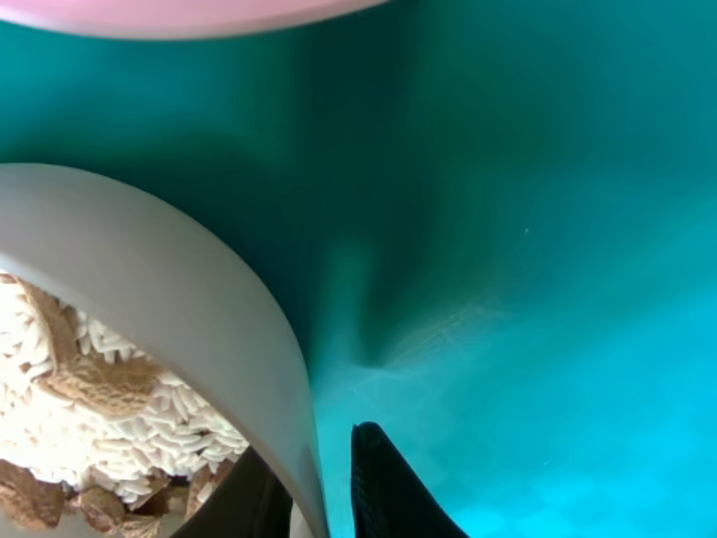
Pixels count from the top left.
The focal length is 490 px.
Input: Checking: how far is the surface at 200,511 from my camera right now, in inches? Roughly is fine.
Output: 2in
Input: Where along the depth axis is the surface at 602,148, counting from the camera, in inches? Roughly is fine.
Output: 3in
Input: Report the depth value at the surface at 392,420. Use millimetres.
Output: 116mm
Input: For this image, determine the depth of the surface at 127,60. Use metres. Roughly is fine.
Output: 0.08m
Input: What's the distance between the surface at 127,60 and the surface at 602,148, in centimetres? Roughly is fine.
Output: 8cm
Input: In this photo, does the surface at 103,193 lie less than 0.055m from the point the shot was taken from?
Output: nope
